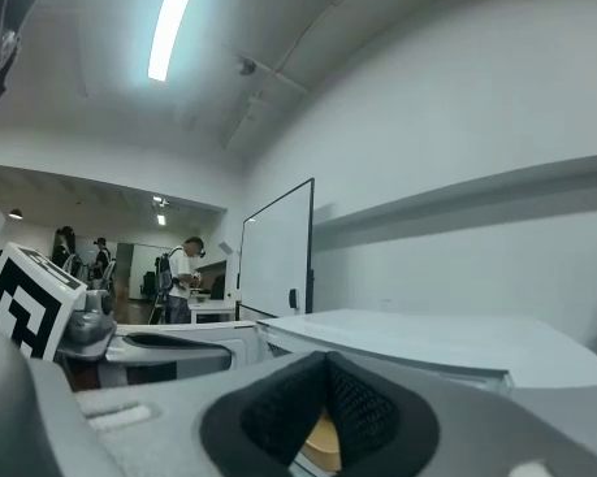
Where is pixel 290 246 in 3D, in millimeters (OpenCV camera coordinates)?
(-52, 51, 1296)

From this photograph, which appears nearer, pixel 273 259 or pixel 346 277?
pixel 346 277

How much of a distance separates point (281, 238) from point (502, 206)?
1296 millimetres

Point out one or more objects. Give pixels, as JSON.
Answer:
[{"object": "container", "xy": [323, 437]}]

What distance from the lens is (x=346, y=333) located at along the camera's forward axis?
250 millimetres

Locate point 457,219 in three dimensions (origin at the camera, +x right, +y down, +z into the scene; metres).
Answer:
(0.725, -0.105, 0.733)

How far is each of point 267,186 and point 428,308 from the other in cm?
200.1

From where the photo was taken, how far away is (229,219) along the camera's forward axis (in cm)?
291.8

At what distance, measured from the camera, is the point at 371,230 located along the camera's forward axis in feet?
3.749

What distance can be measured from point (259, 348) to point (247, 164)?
320.8cm

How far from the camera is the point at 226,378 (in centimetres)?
7.1

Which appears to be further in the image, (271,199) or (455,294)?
(271,199)

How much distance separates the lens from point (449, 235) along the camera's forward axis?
2.474 feet

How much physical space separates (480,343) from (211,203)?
3.147 meters

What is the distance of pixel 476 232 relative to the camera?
25.62 inches

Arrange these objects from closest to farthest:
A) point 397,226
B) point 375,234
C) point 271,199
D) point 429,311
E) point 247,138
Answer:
point 429,311 → point 397,226 → point 375,234 → point 271,199 → point 247,138

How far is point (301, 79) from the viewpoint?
180.0 centimetres

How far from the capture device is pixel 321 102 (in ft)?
5.418
